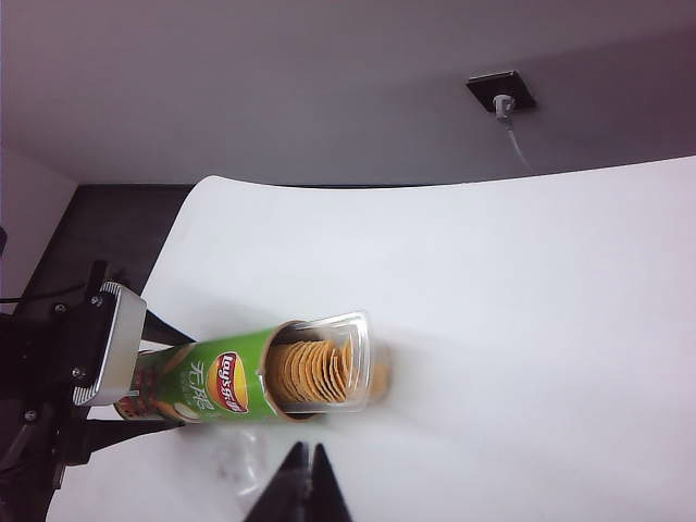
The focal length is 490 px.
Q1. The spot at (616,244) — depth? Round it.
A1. about 11 in

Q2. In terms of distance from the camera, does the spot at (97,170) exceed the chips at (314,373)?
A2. yes

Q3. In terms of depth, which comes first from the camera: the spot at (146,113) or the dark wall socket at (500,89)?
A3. the dark wall socket at (500,89)

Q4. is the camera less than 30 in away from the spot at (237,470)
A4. yes

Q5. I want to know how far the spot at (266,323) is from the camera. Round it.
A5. about 18 in

